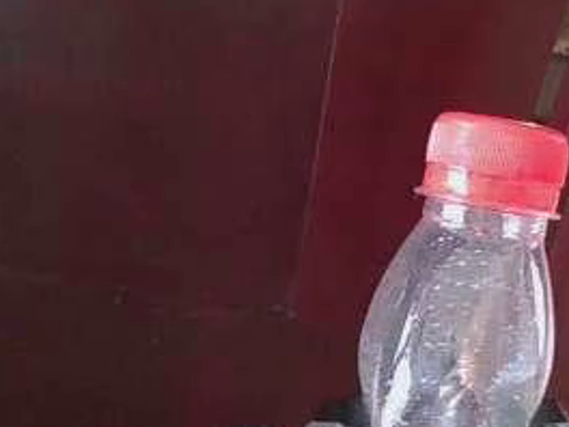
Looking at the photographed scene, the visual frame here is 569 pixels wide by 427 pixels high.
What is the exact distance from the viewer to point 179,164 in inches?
31.97

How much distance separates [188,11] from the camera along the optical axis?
74.1cm

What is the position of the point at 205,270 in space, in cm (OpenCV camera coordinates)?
(-7.5, 5.7, 85.6)

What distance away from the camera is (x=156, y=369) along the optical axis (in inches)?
30.97

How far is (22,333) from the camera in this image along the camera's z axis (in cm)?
81.0

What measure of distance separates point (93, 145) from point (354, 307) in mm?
290

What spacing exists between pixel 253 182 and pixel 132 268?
0.515 feet

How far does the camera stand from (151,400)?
0.755m

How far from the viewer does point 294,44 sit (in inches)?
29.12

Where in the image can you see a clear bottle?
(464, 326)

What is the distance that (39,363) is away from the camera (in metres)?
0.779

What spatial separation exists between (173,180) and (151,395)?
0.661 feet

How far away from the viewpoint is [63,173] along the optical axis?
832 mm

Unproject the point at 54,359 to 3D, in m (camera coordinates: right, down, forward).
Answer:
(-0.203, 0.131, 0.786)

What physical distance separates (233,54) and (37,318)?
0.312m
